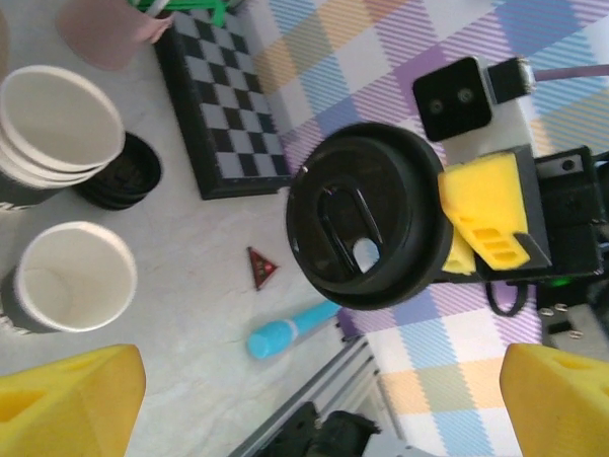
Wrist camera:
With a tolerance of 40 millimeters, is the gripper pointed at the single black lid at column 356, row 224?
Yes
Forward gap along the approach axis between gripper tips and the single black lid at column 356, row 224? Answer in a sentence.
The approach depth from the fingertips to the single black lid at column 356, row 224 is about 9.0 centimeters.
